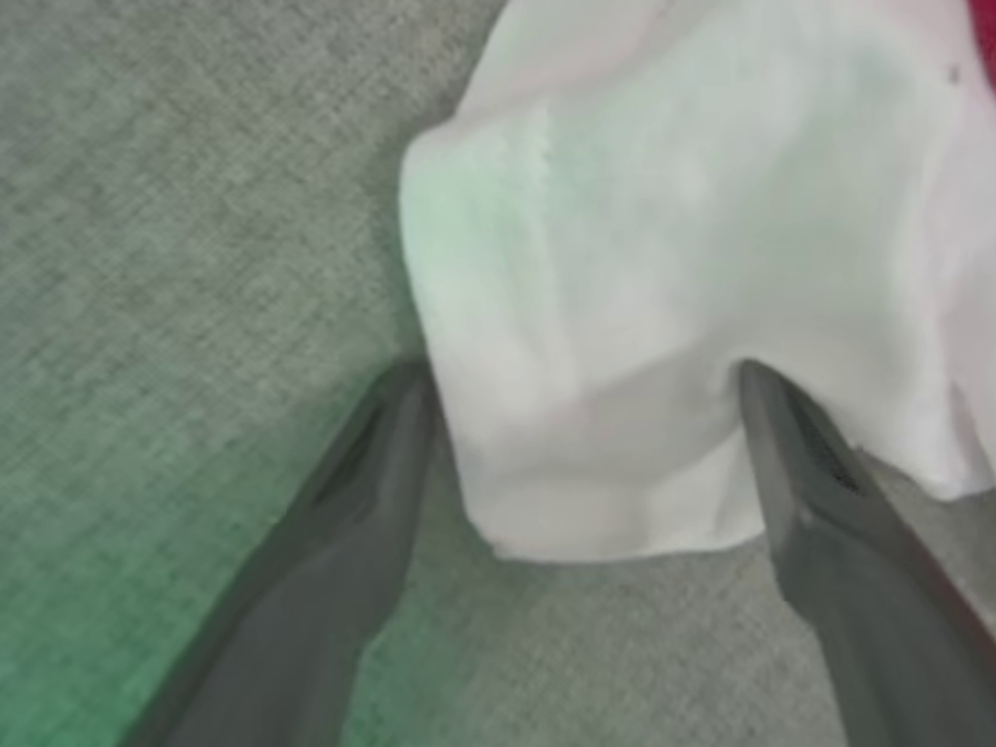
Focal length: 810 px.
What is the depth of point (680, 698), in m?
0.110
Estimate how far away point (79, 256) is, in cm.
8.2
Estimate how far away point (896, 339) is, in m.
0.090
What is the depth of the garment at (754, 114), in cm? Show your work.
Physical size ~ 6.3 cm
Endpoints: (410, 149), (989, 91)
Size in pixels = sqrt((989 - 410)**2 + (149 - 91)**2) = 582 px
Distance = focal length * physical size / size in pixels = 810 * 6.3 / 582 = 8.8 cm
